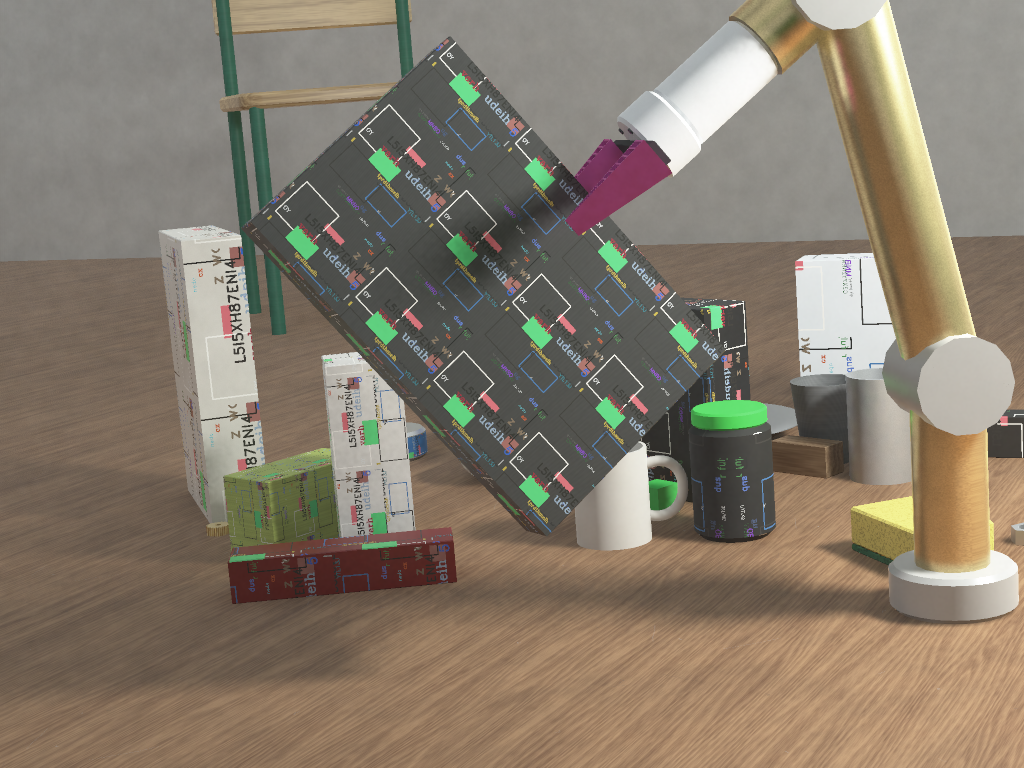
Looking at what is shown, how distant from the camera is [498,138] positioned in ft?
3.836

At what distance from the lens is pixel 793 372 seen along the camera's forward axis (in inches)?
91.29

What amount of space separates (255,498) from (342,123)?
10.909 feet

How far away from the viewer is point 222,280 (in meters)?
1.656

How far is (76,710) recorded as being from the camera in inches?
46.93

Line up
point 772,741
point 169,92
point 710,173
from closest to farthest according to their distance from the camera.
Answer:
1. point 772,741
2. point 710,173
3. point 169,92

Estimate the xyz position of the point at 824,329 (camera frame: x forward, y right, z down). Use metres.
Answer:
(1.924, 0.369, -0.064)

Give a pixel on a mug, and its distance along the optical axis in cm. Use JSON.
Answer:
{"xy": [626, 503], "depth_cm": 149.2}

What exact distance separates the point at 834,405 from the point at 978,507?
50.4 cm

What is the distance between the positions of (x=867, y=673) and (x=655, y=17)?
327.2cm

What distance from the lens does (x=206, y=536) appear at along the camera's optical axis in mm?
1661

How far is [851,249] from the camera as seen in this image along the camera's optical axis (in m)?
3.845

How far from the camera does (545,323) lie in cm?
117.9

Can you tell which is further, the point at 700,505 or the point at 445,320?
the point at 700,505

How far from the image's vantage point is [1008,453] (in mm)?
1725

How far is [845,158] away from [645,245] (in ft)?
1.927

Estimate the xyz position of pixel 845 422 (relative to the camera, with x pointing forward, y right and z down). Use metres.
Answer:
(1.743, 0.357, 0.041)

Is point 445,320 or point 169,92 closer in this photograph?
point 445,320
